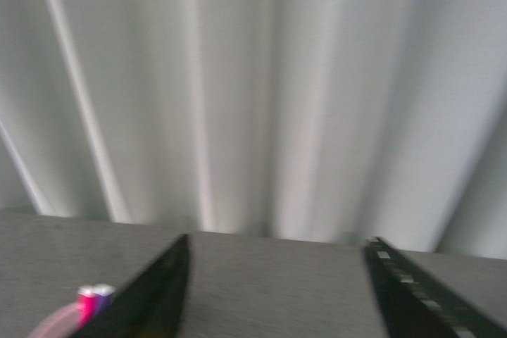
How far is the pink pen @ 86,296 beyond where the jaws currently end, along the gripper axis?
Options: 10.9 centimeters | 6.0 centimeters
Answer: 10.9 centimeters
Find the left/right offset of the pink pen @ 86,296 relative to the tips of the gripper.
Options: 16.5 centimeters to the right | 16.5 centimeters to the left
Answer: 16.5 centimeters to the left
